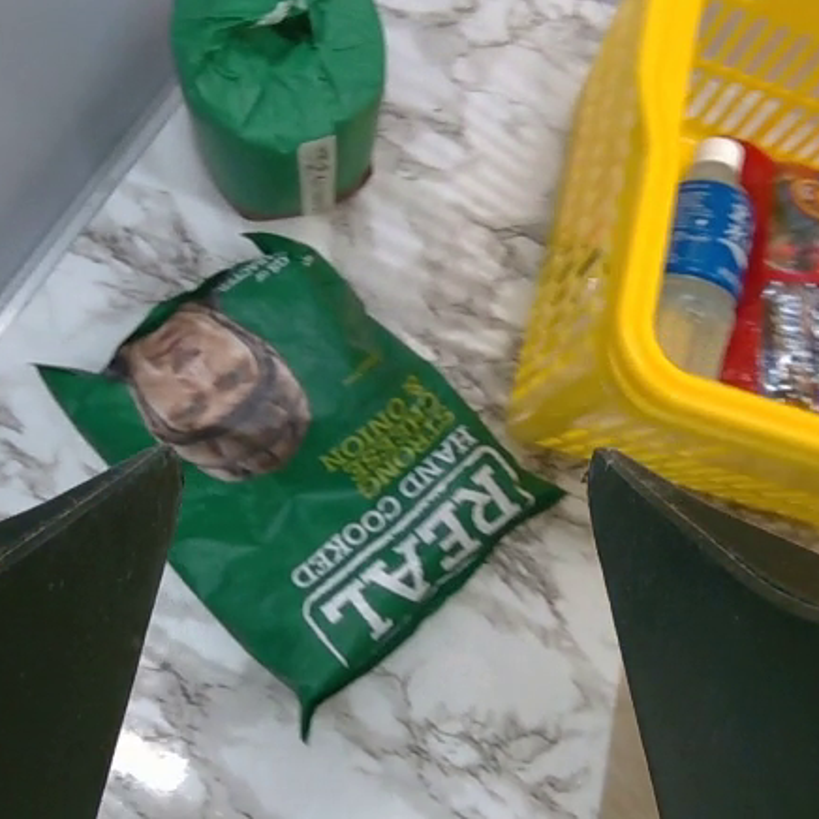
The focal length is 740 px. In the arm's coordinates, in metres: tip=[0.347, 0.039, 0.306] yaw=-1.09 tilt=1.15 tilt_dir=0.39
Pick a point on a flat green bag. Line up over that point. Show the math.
Flat green bag: pixel (316, 483)
Spot straight below the gripper: (305, 538)
Error right in the picture ≈ 0.005 m
Error up in the picture ≈ 0.029 m
Picture right, in the arm's axes = (cos(yaw), sin(yaw)) = (cos(-1.09), sin(-1.09)) = (0.462, -0.887)
Picture up, in the arm's axes = (-sin(yaw), cos(yaw)) = (0.887, 0.462)
Move = error right × picture right + error up × picture up = 0.005 × (0.462, -0.887) + 0.029 × (0.887, 0.462) = (0.028, 0.009) m
Goal = tip + move = (0.347, 0.039) + (0.028, 0.009) = (0.375, 0.048) m
Distance to move = √(0.028² + 0.009²) = 0.029 m
Lined up before the move (within 0.02 m)? 0.029 ≥ 0.02, so no
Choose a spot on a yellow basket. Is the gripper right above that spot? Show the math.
Yellow basket: pixel (633, 200)
Spot straight below the gripper: (305, 538)
Error right in the picture ≈ 0.091 m
Error up in the picture ≈ 0.098 m
Picture right, in the arm's axes = (cos(yaw), sin(yaw)) = (cos(-1.09), sin(-1.09)) = (0.462, -0.887)
Picture up, in the arm's axes = (-sin(yaw), cos(yaw)) = (0.887, 0.462)
Move = error right × picture right + error up × picture up = 0.091 × (0.462, -0.887) + 0.098 × (0.887, 0.462) = (0.129, -0.035) m
Goal = tip + move = (0.347, 0.039) + (0.129, -0.035) = (0.476, 0.004) m
Distance to move = √(0.129² + (-0.035)²) = 0.134 m
Lined up (within 0.02 m)? 0.134 ≥ 0.02, so no
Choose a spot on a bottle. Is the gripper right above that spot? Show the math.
Bottle: pixel (707, 247)
Spot straight below the gripper: (305, 538)
Error right in the picture ≈ 0.227 m
Error up in the picture ≈ 0.168 m
Picture right, in the arm's axes = (cos(yaw), sin(yaw)) = (cos(-1.09), sin(-1.09)) = (0.462, -0.887)
Picture up, in the arm's axes = (-sin(yaw), cos(yaw)) = (0.887, 0.462)
Move = error right × picture right + error up × picture up = 0.227 × (0.462, -0.887) + 0.168 × (0.887, 0.462) = (0.254, -0.124) m
Goal = tip + move = (0.347, 0.039) + (0.254, -0.124) = (0.601, -0.085) m
Distance to move = √(0.254² + (-0.124)²) = 0.283 m
Lined up (within 0.02 m)? 0.283 ≥ 0.02, so no
